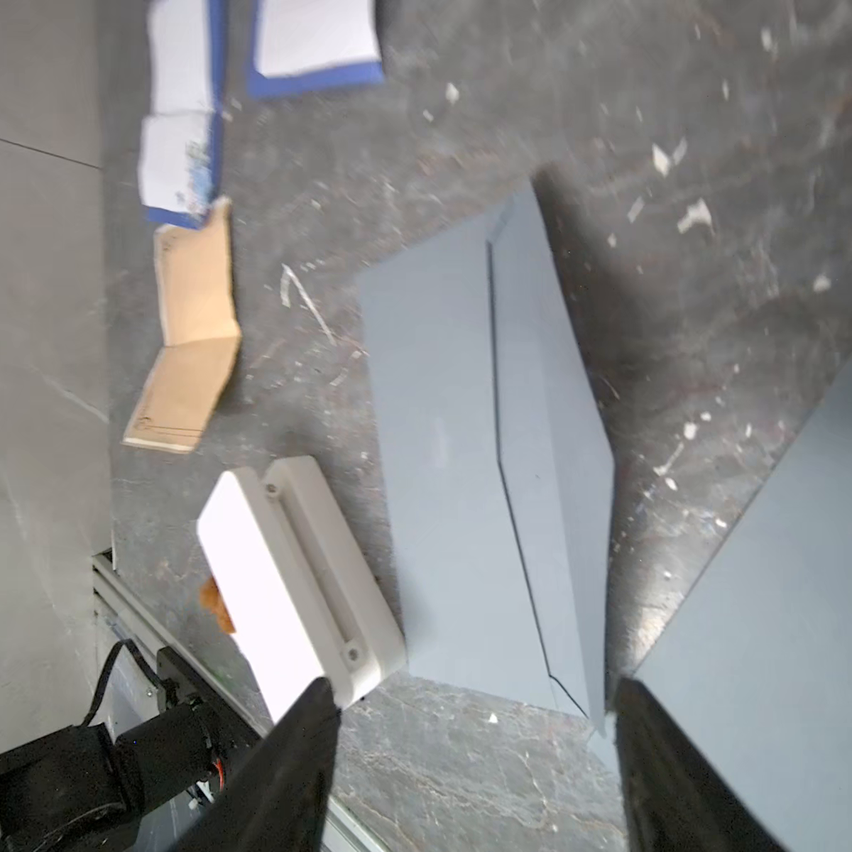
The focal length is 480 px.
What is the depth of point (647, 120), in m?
0.177
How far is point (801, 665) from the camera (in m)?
0.162
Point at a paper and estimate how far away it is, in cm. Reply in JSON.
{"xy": [201, 332], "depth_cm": 38.8}
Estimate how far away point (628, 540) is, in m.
0.194
